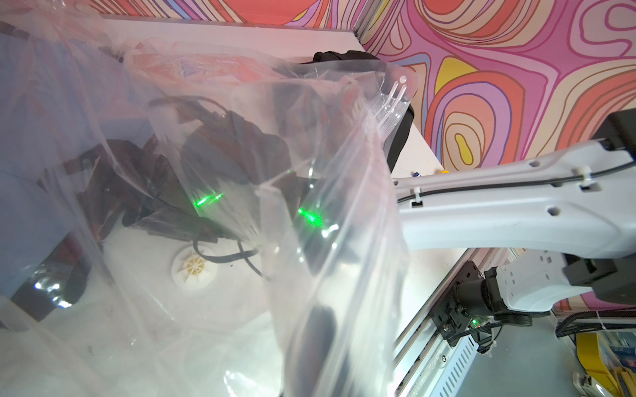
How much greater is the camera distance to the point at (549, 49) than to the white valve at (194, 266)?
about 7.2 in
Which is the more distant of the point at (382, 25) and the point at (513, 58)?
the point at (382, 25)
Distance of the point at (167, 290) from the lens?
about 10.9 in
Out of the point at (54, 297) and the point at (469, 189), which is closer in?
the point at (469, 189)
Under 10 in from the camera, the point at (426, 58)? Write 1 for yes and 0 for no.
0
